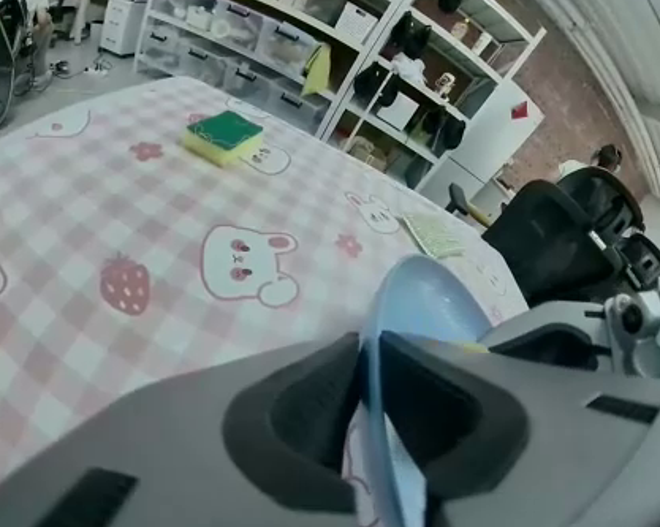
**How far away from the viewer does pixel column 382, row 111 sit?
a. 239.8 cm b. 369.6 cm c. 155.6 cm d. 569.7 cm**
c

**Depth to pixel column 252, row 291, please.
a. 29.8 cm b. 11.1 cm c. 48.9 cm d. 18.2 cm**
d

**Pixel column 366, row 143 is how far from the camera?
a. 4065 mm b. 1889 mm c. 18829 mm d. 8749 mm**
b

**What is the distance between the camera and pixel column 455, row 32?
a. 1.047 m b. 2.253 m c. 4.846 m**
a

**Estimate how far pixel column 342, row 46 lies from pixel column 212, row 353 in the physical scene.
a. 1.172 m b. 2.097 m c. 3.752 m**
b

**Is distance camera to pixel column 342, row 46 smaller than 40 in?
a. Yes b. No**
b

